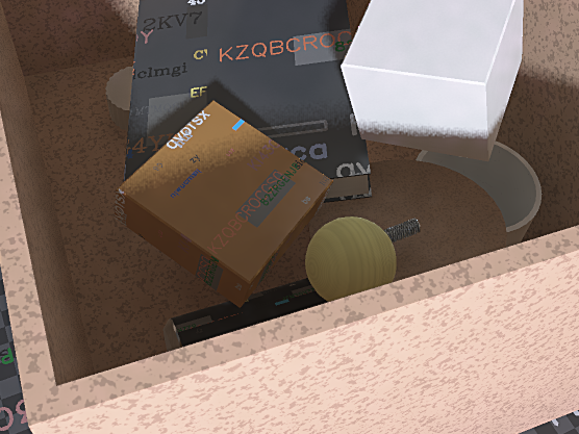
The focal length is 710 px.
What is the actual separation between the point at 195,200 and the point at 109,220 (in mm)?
181

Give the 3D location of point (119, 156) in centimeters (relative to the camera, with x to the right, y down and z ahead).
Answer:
(-12.6, -4.5, 52.7)

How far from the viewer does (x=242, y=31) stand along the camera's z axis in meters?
0.425

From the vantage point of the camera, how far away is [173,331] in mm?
374

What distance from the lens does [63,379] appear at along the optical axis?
21.4 centimetres

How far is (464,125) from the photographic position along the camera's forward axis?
0.326m

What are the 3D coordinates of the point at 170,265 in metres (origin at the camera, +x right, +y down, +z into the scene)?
(-0.079, 0.033, 0.472)

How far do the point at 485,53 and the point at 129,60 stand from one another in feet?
1.199

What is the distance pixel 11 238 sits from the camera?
0.218 meters

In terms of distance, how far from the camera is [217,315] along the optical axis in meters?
0.381

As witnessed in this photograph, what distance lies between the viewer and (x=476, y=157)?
34.5 cm

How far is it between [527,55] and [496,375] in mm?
202

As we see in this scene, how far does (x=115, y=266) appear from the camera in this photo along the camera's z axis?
0.469m

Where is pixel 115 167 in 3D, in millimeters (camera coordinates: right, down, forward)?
(-128, -37, 521)

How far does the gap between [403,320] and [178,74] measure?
0.246 m

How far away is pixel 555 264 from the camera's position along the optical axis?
232 millimetres

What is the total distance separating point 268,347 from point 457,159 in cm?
26.7
